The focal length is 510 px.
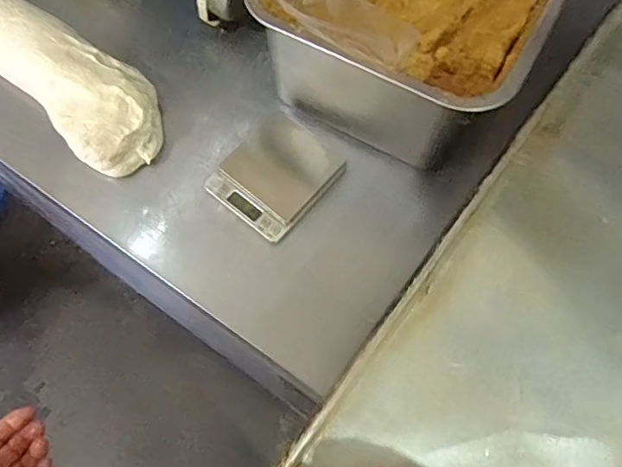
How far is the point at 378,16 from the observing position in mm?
406

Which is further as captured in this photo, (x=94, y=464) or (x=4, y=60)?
(x=94, y=464)

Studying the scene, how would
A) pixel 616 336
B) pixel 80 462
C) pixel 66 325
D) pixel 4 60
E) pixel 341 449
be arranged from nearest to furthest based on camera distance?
pixel 341 449 < pixel 616 336 < pixel 4 60 < pixel 80 462 < pixel 66 325

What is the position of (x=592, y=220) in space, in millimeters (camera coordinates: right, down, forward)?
(236, -10, 445)

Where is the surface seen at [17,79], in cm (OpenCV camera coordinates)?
(-34.5, -18.0, 58.9)

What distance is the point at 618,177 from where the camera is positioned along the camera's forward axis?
0.463m

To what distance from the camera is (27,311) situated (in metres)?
1.327

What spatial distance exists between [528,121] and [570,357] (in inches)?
7.63

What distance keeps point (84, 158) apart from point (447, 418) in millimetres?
437

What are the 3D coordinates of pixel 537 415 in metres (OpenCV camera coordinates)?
(0.166, 0.134, 0.383)

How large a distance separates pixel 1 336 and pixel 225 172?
1.080 meters

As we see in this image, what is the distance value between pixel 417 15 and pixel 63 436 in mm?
1185

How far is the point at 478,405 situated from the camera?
0.381 m

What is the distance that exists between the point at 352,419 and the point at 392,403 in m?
0.032

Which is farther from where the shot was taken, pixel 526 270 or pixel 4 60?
pixel 4 60

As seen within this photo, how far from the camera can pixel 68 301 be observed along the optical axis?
4.420ft

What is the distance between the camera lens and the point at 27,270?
1.359 meters

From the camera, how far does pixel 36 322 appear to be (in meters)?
1.321

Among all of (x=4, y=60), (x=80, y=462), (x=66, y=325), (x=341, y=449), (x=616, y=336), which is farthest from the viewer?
(x=66, y=325)

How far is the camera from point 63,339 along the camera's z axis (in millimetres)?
1306

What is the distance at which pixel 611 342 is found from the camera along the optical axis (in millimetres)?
405

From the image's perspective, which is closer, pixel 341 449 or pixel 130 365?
pixel 341 449

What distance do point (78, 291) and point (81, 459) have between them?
0.424 meters
